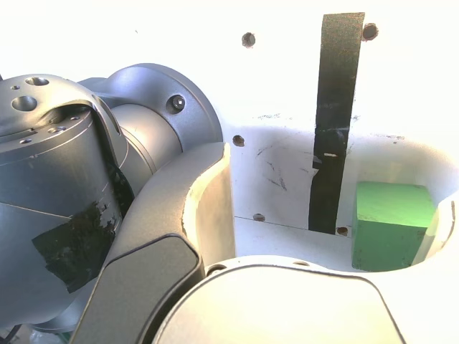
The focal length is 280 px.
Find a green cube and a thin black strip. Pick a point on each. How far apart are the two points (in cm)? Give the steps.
Green cube: at (394, 213), depth: about 15.7 cm
Thin black strip: at (341, 29), depth: about 14.6 cm
Difference in the image plane: about 10.5 cm
Depth difference = 15.7 - 14.6 = 1.1 cm
Distance = sqrt(difference in the image plane^2 + depth difference^2) = sqrt(10.5^2 + 1.1^2) = 10.6 cm
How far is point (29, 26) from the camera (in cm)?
21.6
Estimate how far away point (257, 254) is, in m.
0.260
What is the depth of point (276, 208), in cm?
22.4
